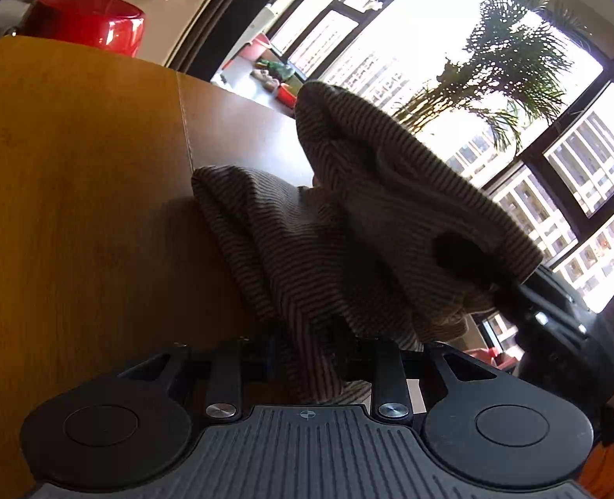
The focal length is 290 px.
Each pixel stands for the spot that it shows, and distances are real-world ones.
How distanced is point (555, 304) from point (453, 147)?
2031 mm

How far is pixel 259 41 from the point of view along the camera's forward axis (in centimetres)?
271.4

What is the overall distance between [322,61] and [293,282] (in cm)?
316.5

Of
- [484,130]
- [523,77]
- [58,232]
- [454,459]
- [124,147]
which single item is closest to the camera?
[454,459]

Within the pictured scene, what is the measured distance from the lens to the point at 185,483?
3.7 cm

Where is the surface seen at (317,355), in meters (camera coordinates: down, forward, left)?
(0.048, 0.126, -0.005)

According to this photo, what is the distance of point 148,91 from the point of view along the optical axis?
0.761 ft

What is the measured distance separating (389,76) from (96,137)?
2.605m

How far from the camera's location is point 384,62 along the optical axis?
7.143 feet

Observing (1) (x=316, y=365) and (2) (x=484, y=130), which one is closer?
(1) (x=316, y=365)

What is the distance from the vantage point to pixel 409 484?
38 millimetres

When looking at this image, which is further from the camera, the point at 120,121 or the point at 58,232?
the point at 120,121

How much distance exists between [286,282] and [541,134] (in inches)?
84.08

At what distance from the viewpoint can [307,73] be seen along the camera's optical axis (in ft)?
9.094

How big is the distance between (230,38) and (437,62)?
171.4 centimetres

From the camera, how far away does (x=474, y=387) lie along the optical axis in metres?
0.062

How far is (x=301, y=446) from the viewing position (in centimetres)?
5.0

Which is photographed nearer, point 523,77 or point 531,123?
point 523,77

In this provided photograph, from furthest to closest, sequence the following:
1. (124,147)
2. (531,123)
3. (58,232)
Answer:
(531,123) → (124,147) → (58,232)

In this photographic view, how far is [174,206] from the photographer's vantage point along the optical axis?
176mm

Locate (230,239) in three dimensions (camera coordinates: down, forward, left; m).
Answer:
(-0.006, 0.170, 0.045)

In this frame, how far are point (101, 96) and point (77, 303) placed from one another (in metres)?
0.194

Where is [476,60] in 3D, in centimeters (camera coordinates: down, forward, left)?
(-125.1, 138.7, -111.1)
